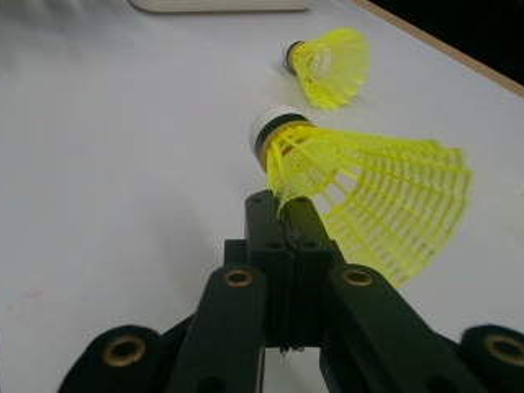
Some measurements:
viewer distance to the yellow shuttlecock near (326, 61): 31.6 cm
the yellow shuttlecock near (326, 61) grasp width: 6.0 cm
